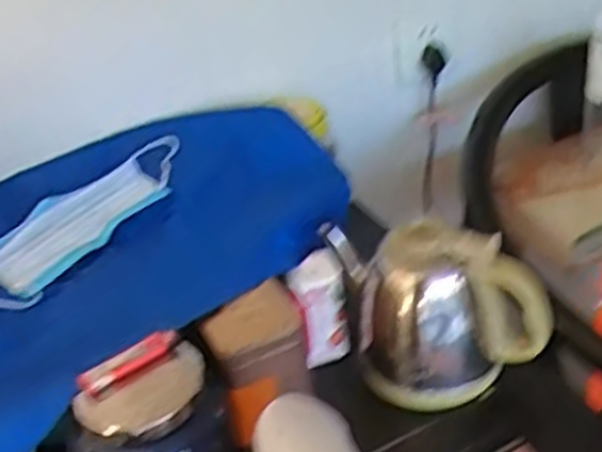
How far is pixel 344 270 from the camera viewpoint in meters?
0.738

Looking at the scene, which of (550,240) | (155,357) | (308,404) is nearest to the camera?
(308,404)

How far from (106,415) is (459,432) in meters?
0.319

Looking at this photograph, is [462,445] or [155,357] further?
[462,445]

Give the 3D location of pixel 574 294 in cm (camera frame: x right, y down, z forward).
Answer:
(34.7, 8.7, 98.8)

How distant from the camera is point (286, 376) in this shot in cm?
65.0

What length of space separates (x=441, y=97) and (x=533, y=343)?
44.5 centimetres

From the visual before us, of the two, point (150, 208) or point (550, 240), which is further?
point (550, 240)

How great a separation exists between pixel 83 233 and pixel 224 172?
0.155 meters

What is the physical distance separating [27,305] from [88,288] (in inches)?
2.19

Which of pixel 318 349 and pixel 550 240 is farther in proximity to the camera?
pixel 550 240

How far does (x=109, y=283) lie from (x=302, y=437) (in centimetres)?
31.5

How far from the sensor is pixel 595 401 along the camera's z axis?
3.345 feet

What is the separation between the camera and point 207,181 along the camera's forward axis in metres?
0.823

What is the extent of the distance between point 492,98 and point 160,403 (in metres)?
0.590

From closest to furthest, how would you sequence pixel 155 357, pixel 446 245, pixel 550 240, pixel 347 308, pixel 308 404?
pixel 308 404 < pixel 155 357 < pixel 446 245 < pixel 347 308 < pixel 550 240

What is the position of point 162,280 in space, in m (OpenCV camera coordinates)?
(-0.132, 0.052, 0.760)

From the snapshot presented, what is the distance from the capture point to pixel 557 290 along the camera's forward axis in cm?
98.0

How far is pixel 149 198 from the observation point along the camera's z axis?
0.792m

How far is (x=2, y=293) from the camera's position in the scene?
724mm

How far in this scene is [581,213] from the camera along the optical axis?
3.032 feet

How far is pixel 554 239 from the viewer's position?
0.918 meters

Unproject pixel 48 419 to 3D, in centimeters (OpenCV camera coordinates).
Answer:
(-18.7, 14.4, 59.7)
